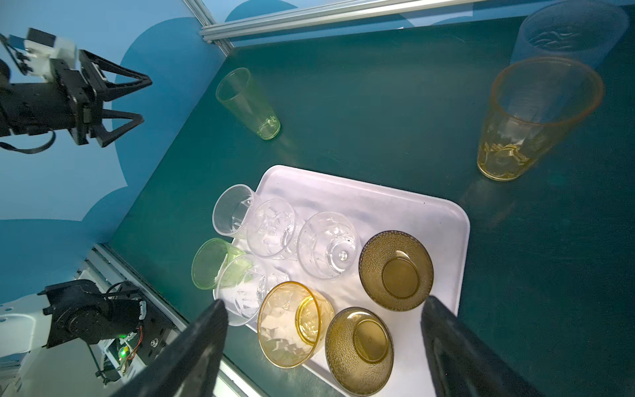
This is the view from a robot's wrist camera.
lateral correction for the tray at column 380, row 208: right
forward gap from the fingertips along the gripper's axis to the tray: 258mm
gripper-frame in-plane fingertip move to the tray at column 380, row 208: 104mm to the right / 107mm down
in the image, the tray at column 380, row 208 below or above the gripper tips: above
